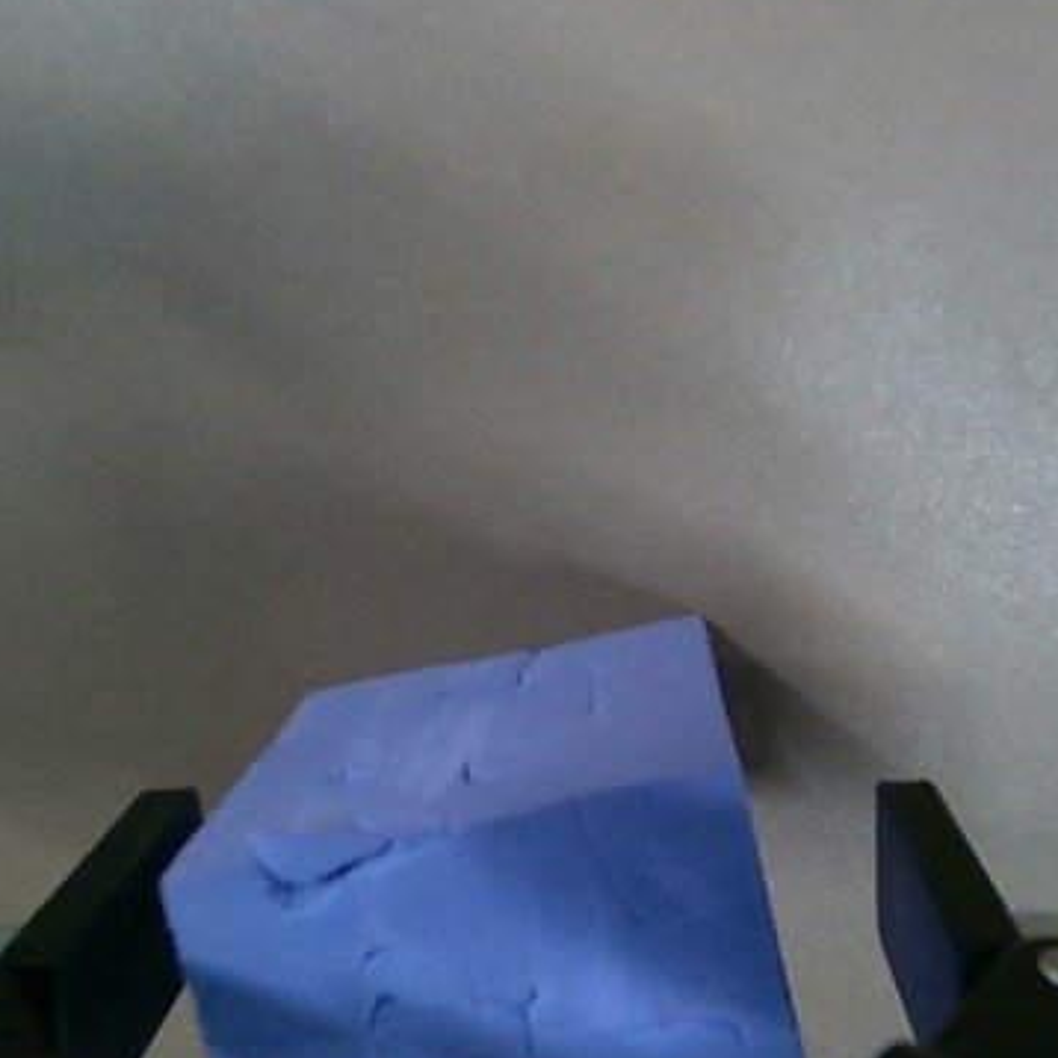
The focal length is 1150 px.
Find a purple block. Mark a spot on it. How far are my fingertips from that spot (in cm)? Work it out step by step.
Where the fingertips would meet: pixel (543, 805), depth ≈ 16.4 cm
Purple block: pixel (483, 873), depth ≈ 11.3 cm
Forward = object depth − fingertip depth = 11.3 − 16.4 = -5.1 cm
Right of the fingertips ≈ -0.3 cm
Down from the fingertips ≈ -1.2 cm
Distance = √(forward² + right² + down²) = √((-5.1)² + (-0.3)² + (-1.2)²) = 5.2 cm
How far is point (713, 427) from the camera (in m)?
0.171
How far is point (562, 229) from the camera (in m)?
0.170
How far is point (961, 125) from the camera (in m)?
0.167
